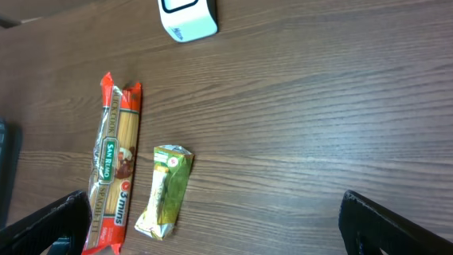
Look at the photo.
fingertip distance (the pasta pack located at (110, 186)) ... 15.3 inches
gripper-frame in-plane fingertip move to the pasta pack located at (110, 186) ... 6.9 inches left, 8.8 inches down
